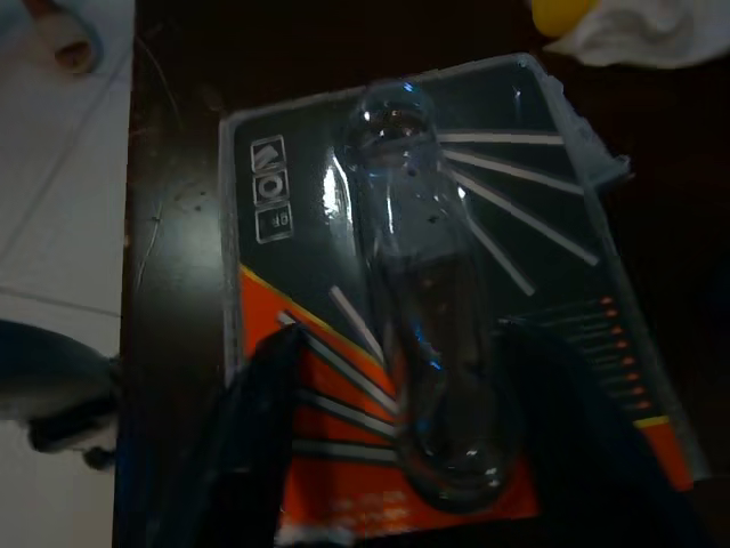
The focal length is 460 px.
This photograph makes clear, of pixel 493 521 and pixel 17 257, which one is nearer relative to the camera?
pixel 493 521

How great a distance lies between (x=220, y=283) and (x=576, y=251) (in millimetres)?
97

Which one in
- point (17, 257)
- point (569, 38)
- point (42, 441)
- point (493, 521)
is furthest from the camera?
point (17, 257)

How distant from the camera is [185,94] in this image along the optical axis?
0.167m

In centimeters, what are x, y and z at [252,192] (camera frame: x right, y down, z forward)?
(-3.2, -2.2, 13.3)

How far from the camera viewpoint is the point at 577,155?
123 millimetres

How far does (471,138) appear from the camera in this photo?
12.7cm

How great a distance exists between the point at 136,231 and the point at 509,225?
0.373 feet

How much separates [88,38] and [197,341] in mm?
1269

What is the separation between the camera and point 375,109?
0.128m

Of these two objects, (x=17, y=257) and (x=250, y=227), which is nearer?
(x=250, y=227)

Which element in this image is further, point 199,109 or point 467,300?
point 199,109

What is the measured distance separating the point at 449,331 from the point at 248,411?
4.9cm

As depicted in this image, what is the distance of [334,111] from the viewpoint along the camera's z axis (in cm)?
13.5

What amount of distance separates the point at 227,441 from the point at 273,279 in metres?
0.056

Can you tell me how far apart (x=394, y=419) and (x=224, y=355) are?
5.2 cm

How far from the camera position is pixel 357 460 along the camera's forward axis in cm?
10.3

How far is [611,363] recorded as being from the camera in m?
0.103

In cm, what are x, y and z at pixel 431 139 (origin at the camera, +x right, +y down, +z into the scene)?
(1.9, -3.5, 12.7)

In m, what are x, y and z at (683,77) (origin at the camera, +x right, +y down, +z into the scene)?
(0.100, -0.060, 0.144)

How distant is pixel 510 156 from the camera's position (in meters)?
0.123

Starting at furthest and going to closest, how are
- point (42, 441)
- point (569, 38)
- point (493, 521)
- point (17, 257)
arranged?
point (17, 257)
point (42, 441)
point (569, 38)
point (493, 521)

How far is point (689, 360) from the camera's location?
111mm
